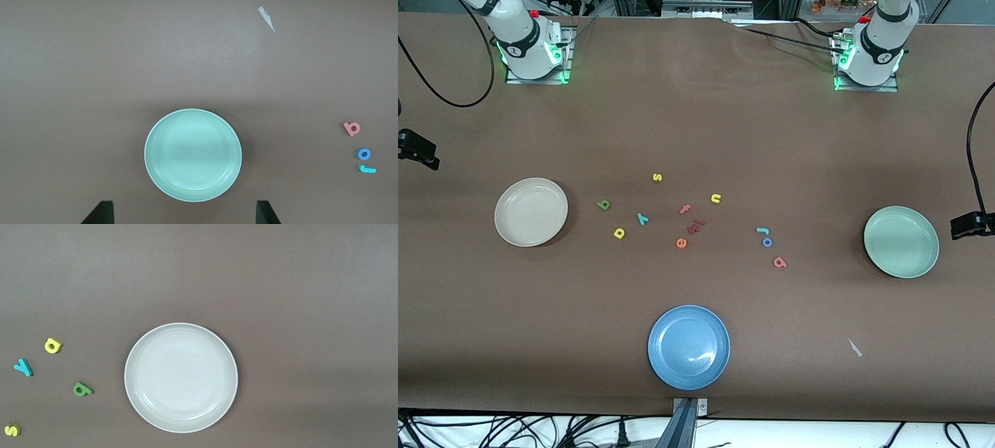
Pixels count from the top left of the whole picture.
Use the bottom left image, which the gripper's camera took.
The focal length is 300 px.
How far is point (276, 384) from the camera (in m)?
0.540
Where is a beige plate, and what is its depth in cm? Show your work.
Location: (181, 377)
Edge pixels: (124, 377), (238, 377)
Size in the image = 238 - 124 = 114 px
Physical size ~ 19.9 cm
Depth = focal length * physical size / size in the image = 300 * 19.9 / 114 = 52.4 cm
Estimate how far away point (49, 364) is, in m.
0.552
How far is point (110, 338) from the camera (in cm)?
54.0
